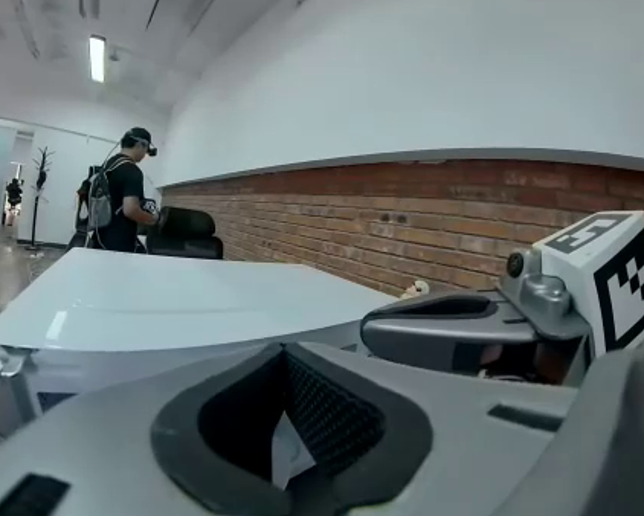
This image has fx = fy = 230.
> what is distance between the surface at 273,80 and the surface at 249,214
97.2 cm
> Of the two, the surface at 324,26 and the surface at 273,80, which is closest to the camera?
The surface at 324,26 is closest.
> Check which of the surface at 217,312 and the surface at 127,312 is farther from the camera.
the surface at 217,312
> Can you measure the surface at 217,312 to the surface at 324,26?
About 161.6 cm apart.
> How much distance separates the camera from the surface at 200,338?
The camera is 13.5 cm from the surface at 200,338.
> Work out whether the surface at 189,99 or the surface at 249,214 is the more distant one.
The surface at 189,99 is more distant.
